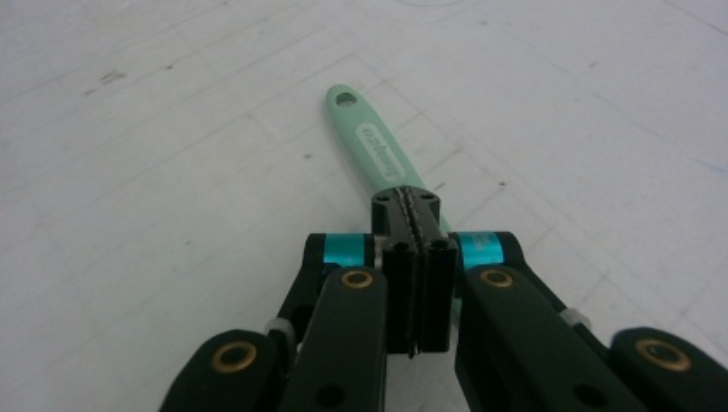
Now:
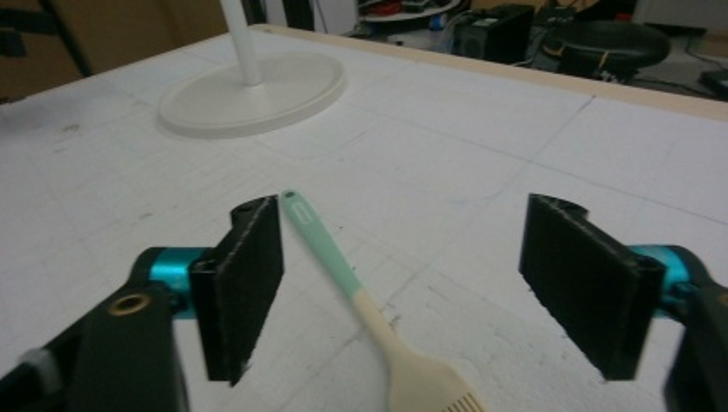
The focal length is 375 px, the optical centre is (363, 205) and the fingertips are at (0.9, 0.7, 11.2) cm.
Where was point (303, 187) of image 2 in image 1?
[416, 74]
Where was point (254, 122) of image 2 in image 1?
out of view
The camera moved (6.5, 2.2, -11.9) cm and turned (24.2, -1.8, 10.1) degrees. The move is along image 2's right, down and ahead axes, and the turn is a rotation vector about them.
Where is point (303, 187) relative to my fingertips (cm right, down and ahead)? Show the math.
Match in image 1: (416, 74)
Lens distortion: small
With the camera's turn undone = (416, 74) rotated by (-24.2, 1.8, -10.1) degrees = (416, 229)
Disparity in x = 416 - 303 = 113 px
Pixels from centre = 416 - 363 = 53 px
Depth = (focal length * move right - pixels from centre * move ahead) / disparity = (375 * 6.5 - 53 * (-11.9)) / 113 = (2437.5 - (-630.7)) / 113 = 3068.2 / 113 = 27.2 cm
Right of the camera = (x - centre x) * depth / focal length = (303 - 363) * 27.2 / 375 = -4.4 cm
Down from the camera = (y - centre y) * depth / focal length = (187 - 205) * 27.2 / 375 = -1.3 cm
Offset = (right, down, depth) - fingertips = (-4.4, -1.3, 27.2) - (0.9, 0.7, 11.2) = (-5.3, -2.0, 16.0) cm
Between the fingers? no
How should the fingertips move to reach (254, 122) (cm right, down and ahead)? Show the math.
Match in image 1: out of view, so can't triangulate
Estimated depth: about 33.9 cm
Right of the camera = (x - centre x) * depth / focal length = (254 - 363) * 33.9 / 375 = -9.9 cm
Down from the camera = (y - centre y) * depth / focal length = (122 - 205) * 33.9 / 375 = -7.5 cm
Offset = (right, down, depth) - fingertips = (-9.9, -7.5, 33.9) - (0.9, 0.7, 11.2) = (-10.8, -8.2, 22.7) cm
Between the fingers? no
